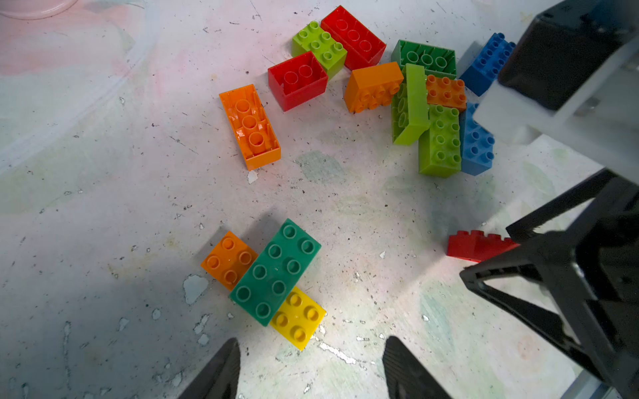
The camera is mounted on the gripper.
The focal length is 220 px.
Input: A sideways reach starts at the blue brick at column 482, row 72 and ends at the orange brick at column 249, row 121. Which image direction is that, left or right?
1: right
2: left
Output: 2: left
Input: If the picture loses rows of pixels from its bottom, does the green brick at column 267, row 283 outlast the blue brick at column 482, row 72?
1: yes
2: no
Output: 2: no
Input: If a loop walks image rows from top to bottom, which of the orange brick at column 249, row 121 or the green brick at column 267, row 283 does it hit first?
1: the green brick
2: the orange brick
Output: 2: the orange brick
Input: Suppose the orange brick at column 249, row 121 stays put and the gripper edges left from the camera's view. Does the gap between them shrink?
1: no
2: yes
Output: 2: yes
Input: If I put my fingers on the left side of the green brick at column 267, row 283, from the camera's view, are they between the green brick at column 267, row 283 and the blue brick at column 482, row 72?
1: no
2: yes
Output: 1: no
